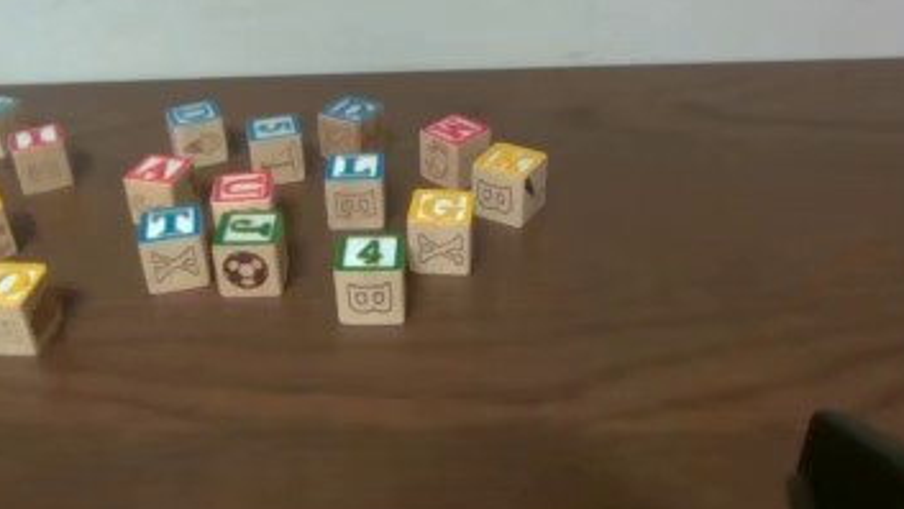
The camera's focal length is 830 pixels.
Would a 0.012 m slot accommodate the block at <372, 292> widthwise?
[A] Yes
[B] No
[B] No
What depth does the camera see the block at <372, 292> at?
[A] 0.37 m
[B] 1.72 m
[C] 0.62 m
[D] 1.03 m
[A] 0.37 m
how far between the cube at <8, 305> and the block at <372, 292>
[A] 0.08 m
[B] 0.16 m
[B] 0.16 m
